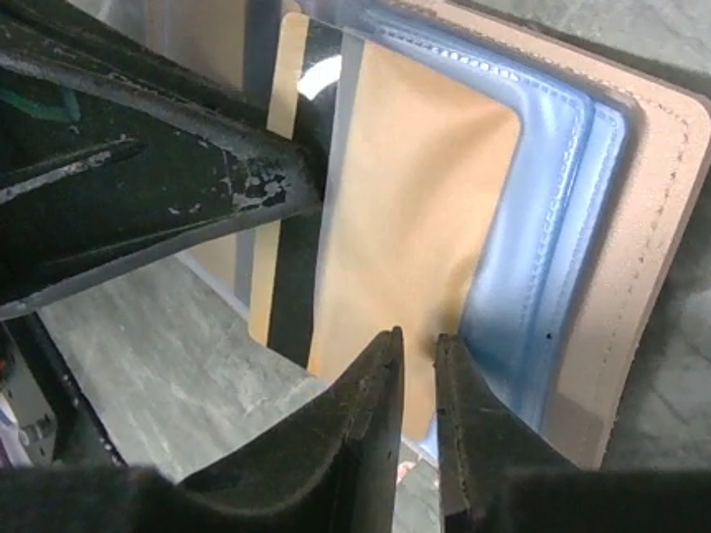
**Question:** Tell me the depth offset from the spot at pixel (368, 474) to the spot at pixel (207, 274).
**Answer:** 13.1 cm

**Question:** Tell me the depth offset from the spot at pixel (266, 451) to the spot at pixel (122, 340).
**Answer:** 22.3 cm

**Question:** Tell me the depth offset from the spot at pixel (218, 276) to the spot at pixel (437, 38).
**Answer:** -8.4 cm

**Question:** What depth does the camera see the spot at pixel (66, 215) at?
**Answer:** 16.1 cm

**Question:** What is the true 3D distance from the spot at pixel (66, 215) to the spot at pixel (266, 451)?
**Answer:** 9.6 cm

